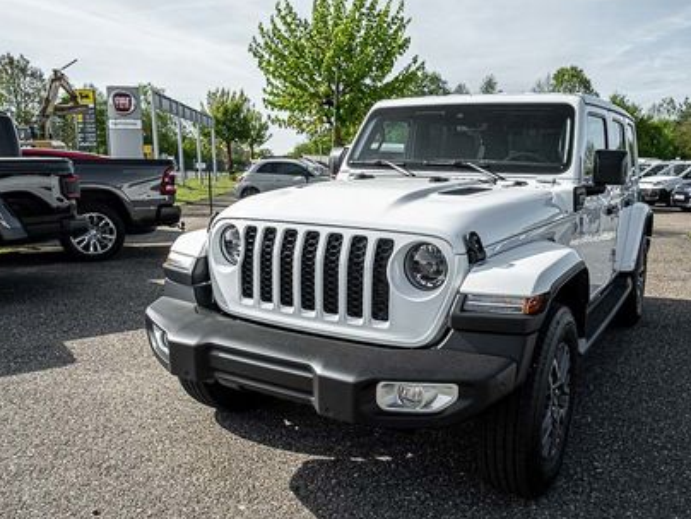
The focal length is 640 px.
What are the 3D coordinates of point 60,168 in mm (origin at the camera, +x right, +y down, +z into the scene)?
(-3019, -966, 7122)

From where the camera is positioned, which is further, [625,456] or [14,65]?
[14,65]

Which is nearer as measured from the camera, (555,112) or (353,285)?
(353,285)

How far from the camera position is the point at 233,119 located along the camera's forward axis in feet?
185

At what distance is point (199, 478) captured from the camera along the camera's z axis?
3109 mm

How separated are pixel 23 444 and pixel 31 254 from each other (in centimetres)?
726

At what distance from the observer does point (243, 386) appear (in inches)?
109

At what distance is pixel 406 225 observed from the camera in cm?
260

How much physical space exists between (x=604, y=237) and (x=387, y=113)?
69.7 inches

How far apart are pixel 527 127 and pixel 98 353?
361cm

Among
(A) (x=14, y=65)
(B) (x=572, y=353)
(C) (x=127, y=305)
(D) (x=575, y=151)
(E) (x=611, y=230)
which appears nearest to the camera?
(B) (x=572, y=353)

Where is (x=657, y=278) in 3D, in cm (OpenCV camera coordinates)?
(424, 25, 838)

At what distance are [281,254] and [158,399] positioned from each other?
1.78 meters

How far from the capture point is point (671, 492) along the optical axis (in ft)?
9.33

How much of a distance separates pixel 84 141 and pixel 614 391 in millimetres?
29808

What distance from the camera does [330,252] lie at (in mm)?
2749

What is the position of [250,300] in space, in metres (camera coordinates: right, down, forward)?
(-0.43, 0.19, 2.99)

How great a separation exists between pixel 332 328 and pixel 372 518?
0.84m

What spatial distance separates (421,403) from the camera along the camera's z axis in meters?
2.40

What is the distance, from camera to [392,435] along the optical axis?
349 centimetres

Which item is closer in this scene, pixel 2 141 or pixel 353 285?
pixel 353 285

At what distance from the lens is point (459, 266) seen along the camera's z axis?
2538mm

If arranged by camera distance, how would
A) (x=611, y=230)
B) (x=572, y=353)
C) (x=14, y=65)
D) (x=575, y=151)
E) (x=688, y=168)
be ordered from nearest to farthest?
1. (x=572, y=353)
2. (x=575, y=151)
3. (x=611, y=230)
4. (x=688, y=168)
5. (x=14, y=65)
